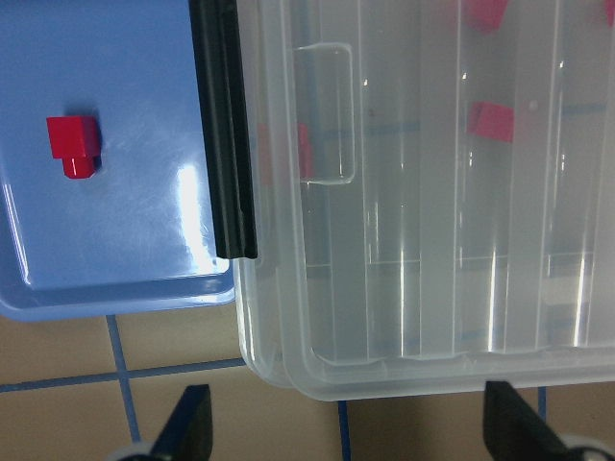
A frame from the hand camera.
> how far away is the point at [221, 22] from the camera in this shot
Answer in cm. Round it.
About 25cm
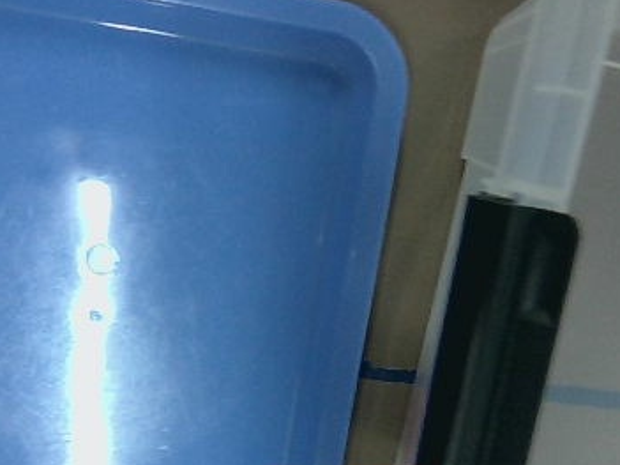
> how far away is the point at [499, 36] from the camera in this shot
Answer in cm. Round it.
About 39cm
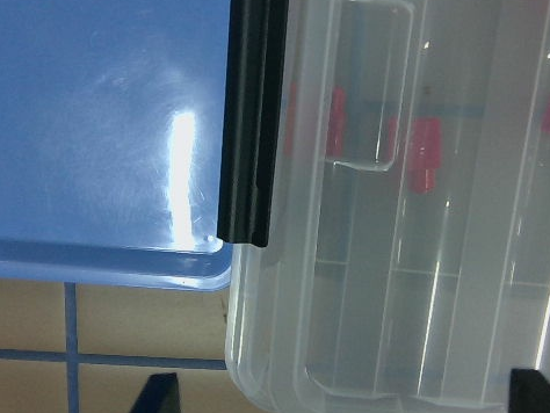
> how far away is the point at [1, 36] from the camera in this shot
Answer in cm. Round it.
About 44cm
